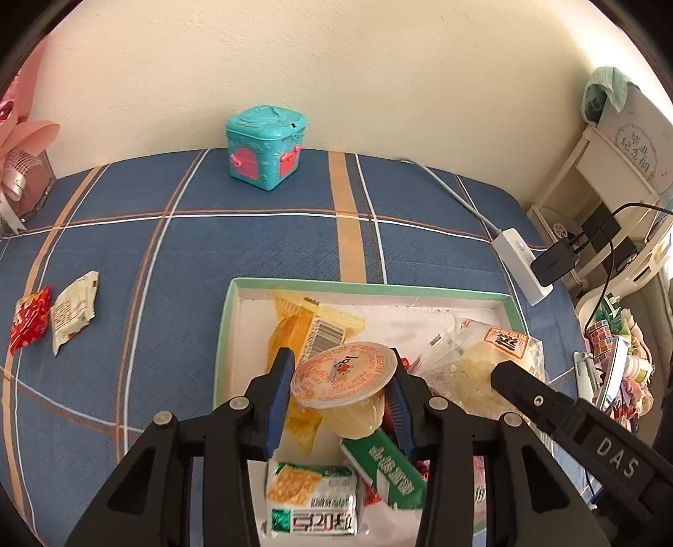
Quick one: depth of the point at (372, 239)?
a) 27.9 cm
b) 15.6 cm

a

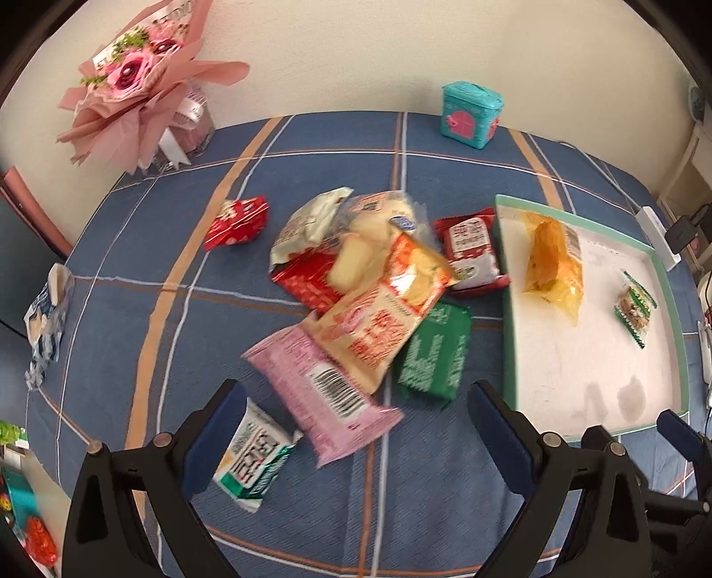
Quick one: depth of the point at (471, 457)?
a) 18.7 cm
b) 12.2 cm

a

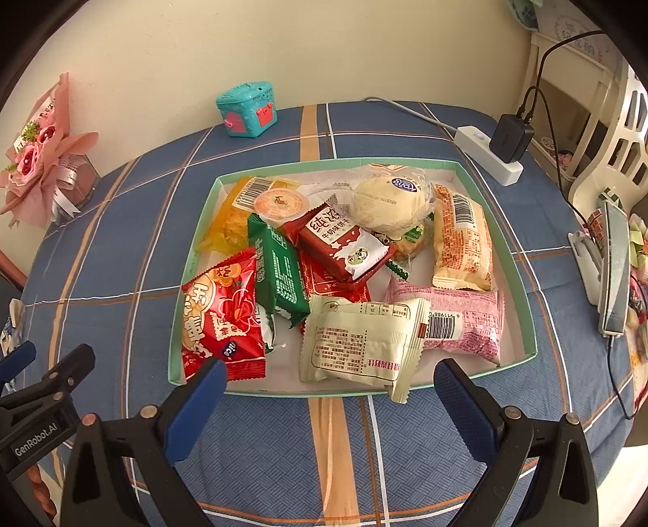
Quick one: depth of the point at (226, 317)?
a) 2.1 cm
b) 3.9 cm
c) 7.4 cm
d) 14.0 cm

d

